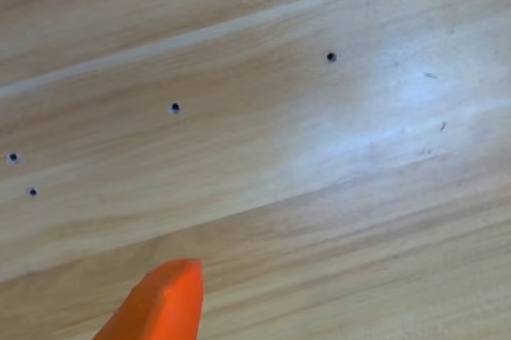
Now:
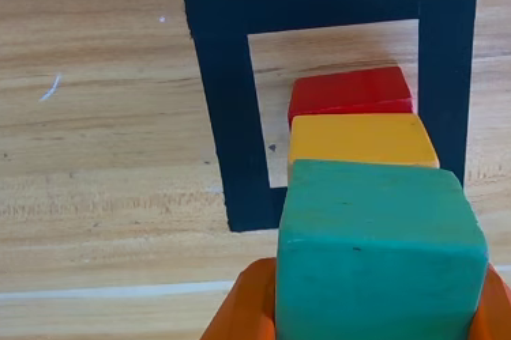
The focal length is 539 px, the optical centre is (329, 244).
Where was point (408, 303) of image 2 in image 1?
out of view
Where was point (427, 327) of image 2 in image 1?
out of view
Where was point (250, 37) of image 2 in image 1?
out of view
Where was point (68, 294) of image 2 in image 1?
out of view
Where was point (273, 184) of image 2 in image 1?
out of view
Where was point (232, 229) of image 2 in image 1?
out of view
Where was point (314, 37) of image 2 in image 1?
out of view
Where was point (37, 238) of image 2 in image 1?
out of view
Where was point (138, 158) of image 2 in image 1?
out of view
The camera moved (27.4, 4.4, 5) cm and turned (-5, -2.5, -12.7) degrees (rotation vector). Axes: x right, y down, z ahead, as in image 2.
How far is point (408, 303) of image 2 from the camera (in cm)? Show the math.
Match in image 1: out of view, so can't triangulate
Depth ≈ 10.6 cm
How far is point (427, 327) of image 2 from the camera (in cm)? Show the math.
Match in image 1: out of view, so can't triangulate
Depth ≈ 10.9 cm
